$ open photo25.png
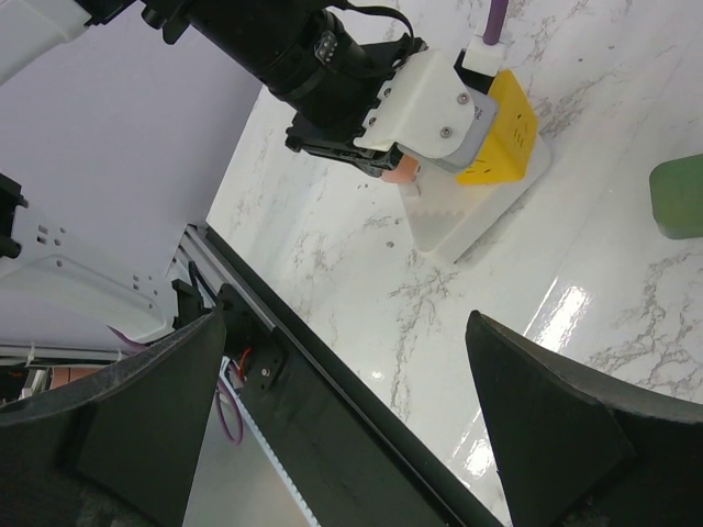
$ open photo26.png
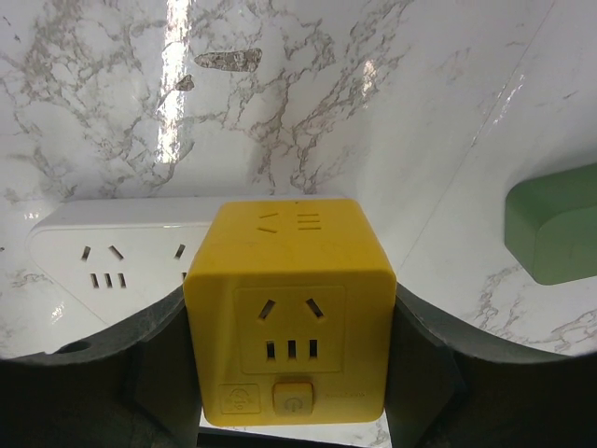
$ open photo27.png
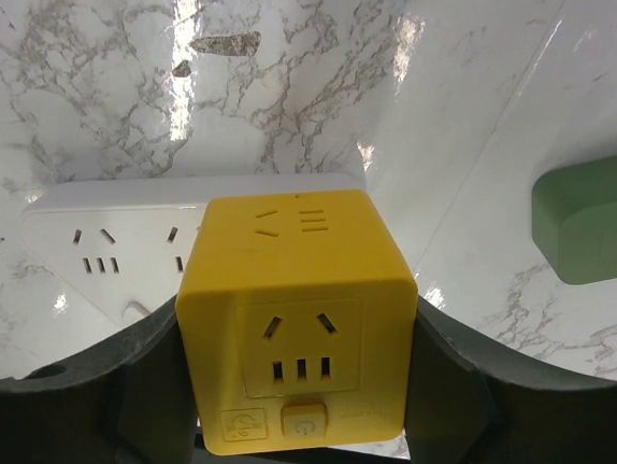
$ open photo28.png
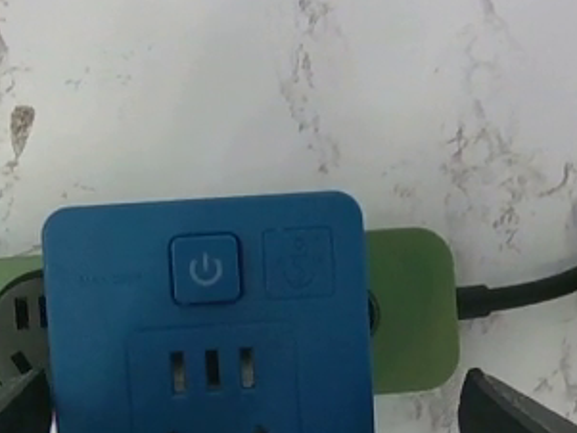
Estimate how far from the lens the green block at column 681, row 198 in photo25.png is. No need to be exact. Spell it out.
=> Twenty-seven centimetres.
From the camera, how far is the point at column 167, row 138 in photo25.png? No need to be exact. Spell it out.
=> Seventy-three centimetres.
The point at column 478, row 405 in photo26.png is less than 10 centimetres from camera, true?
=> Yes.
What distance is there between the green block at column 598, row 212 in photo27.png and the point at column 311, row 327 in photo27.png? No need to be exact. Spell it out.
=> Thirteen centimetres.
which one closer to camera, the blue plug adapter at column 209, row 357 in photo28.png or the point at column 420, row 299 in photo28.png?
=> The blue plug adapter at column 209, row 357 in photo28.png.
